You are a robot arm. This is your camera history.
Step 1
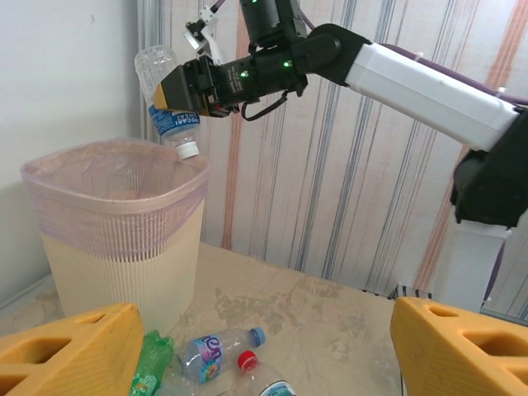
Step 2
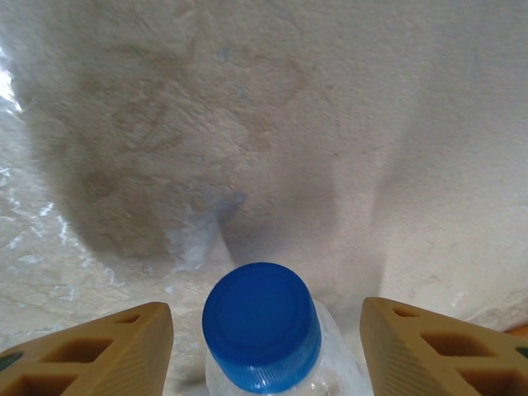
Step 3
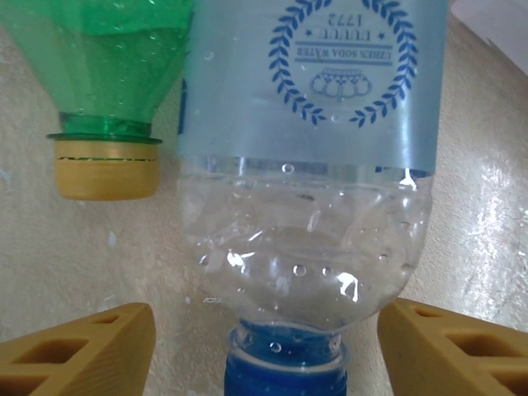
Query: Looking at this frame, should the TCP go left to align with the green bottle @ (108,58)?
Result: Yes
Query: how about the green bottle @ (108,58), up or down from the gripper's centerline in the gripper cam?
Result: up
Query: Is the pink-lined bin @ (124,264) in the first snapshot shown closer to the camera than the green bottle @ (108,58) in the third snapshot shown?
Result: No
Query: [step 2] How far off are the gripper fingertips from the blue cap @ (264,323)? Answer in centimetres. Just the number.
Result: 1.5
